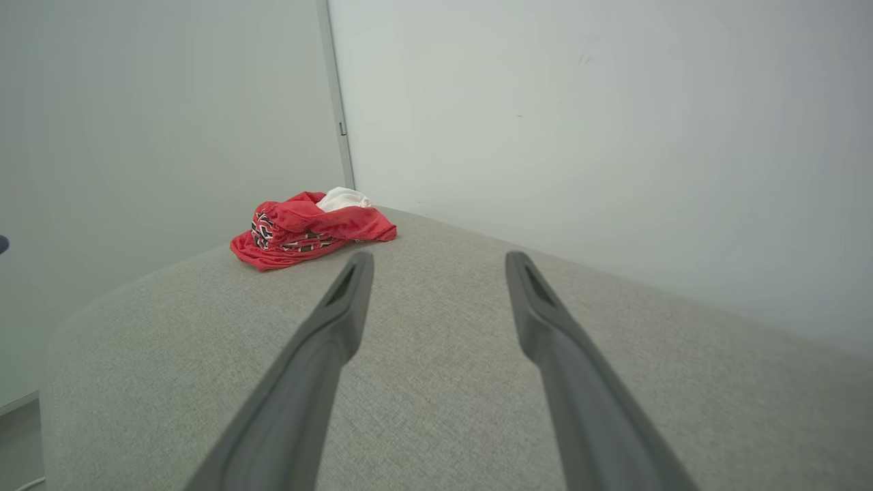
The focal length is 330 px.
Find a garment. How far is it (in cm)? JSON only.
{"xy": [298, 232], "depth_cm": 42.2}
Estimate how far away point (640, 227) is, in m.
0.535
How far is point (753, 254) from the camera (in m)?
0.449
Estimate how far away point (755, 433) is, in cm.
20.9
